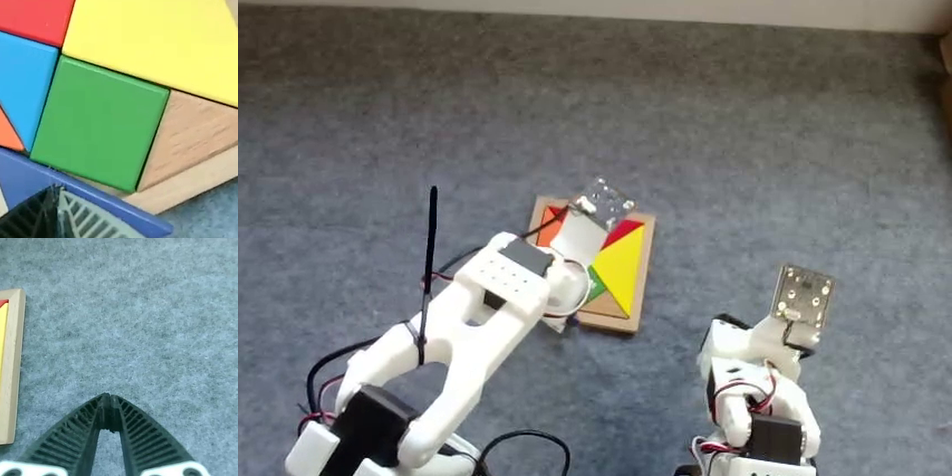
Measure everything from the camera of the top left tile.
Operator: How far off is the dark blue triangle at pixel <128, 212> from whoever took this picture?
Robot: 126 mm
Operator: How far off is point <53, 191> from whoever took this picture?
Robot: 123 mm
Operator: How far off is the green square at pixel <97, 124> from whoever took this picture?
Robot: 123 mm
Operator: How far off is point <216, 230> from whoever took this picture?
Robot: 140 mm
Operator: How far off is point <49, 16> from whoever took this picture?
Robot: 118 mm
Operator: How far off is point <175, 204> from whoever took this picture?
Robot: 129 mm
